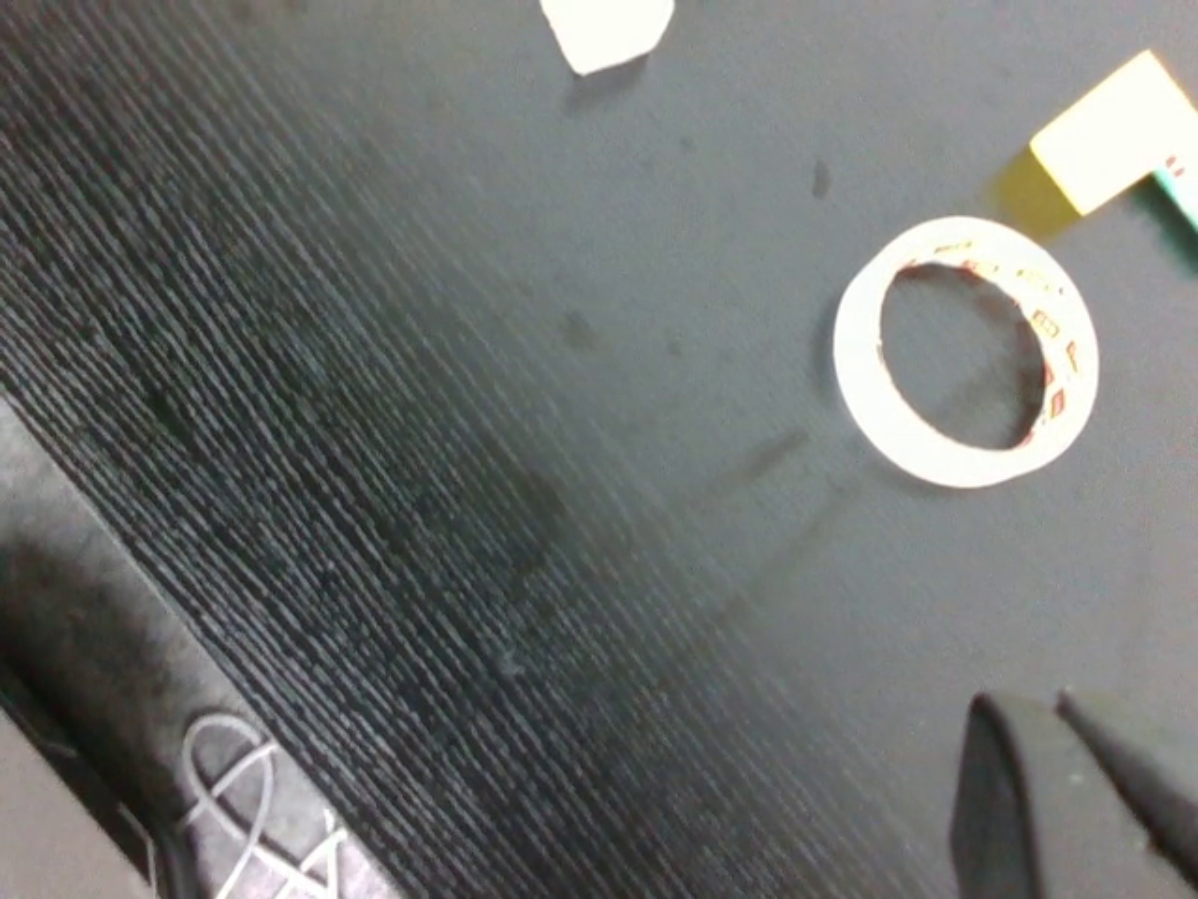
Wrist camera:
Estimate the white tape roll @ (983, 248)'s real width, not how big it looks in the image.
95 millimeters
